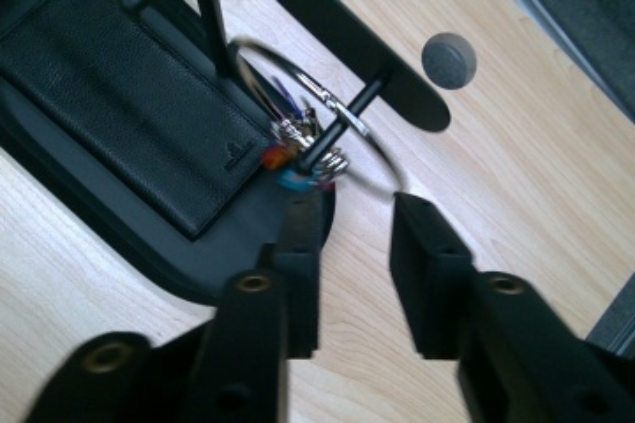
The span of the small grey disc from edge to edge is 1.9 inches.
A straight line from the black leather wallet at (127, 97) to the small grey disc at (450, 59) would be 10.2 inches long.
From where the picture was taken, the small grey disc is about 12.8 inches away.
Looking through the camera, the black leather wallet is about 11.1 inches away.
